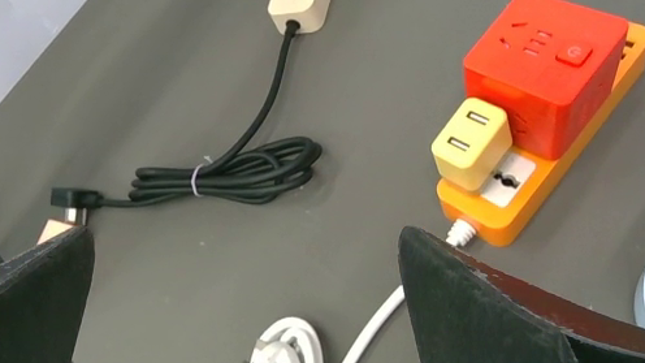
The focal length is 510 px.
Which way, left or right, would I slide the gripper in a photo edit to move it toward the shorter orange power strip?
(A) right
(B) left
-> (A)
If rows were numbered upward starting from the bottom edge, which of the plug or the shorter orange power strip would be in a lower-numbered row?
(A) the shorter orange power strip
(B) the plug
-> (A)
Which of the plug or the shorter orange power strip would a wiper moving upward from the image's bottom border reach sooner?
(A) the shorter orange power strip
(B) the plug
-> (A)
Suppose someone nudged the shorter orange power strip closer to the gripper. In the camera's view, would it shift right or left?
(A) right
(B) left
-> (B)
